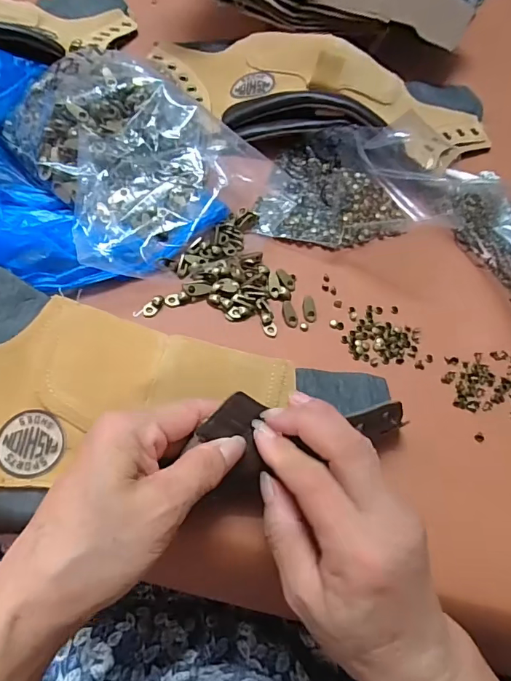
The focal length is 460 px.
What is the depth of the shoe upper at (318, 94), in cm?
39.6
